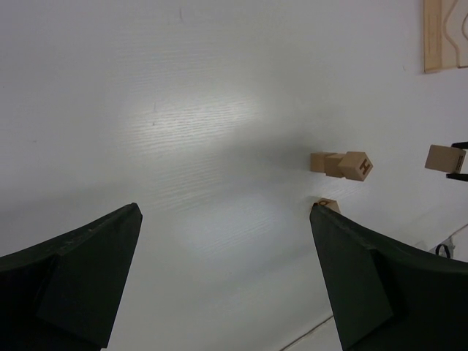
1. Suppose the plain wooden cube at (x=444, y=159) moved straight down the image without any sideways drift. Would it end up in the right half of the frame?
yes
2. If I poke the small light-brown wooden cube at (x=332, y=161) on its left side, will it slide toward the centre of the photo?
no
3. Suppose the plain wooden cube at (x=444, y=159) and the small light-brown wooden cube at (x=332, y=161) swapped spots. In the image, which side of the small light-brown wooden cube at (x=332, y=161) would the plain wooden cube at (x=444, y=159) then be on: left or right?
left
